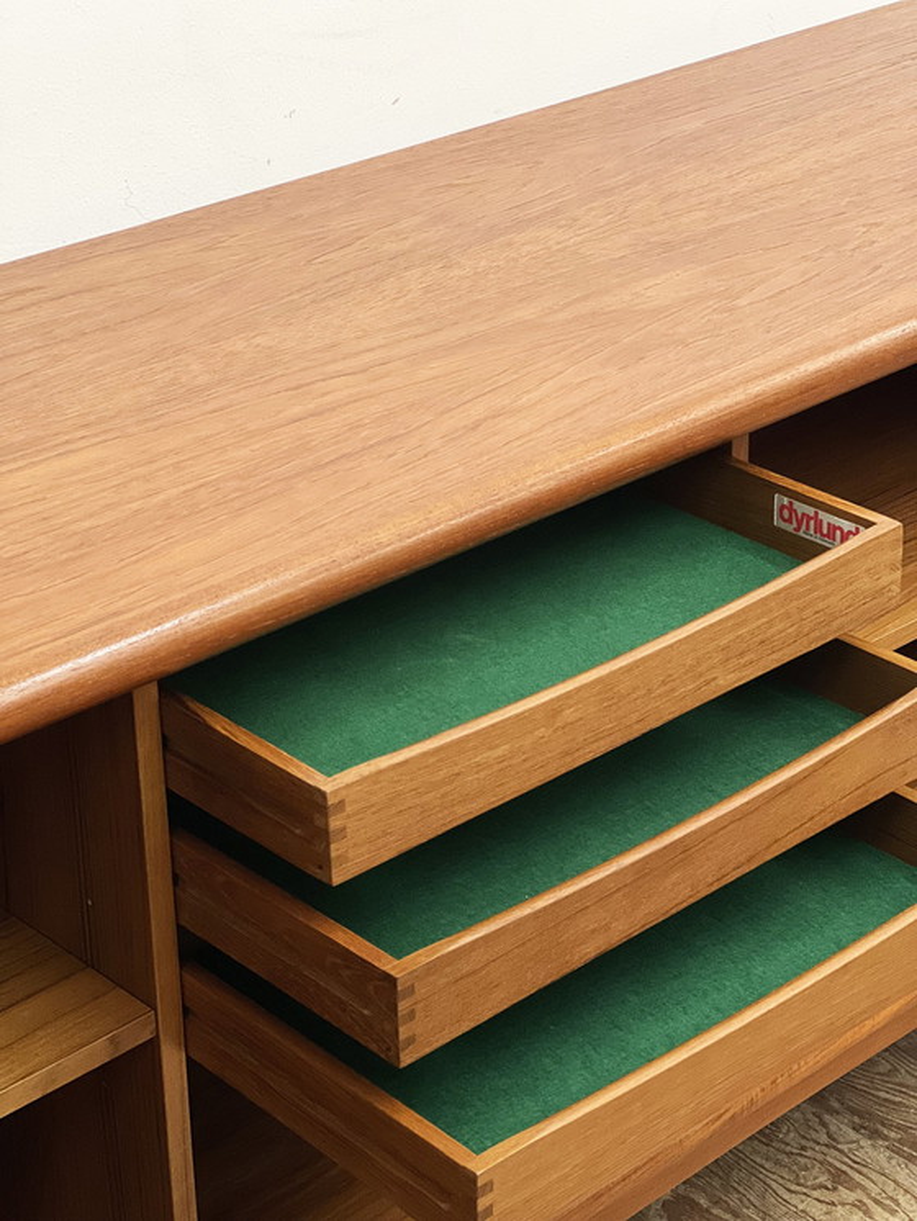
**Question:** From where this photo was taken, how far away is the red dyrlund label at (813, 522)? Roughly is fine.
**Answer:** 6 feet

